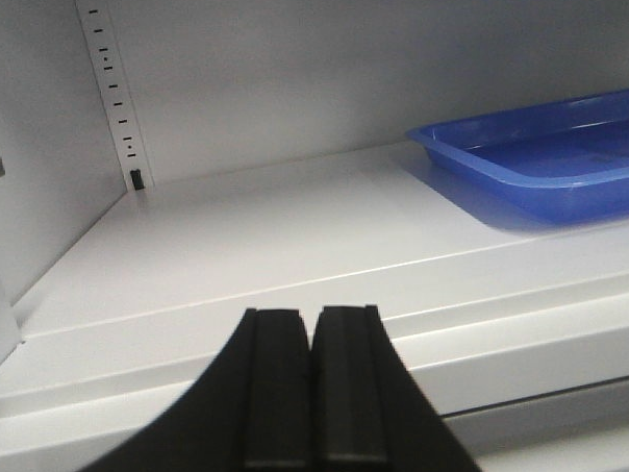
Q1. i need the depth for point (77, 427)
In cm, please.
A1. 21.9 cm

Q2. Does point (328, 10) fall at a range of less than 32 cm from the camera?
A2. No

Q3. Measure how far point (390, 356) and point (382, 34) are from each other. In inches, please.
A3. 22.0 in

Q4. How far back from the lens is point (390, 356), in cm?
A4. 9.5 cm

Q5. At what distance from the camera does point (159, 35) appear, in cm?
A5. 55.8 cm

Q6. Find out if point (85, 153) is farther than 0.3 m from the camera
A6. Yes

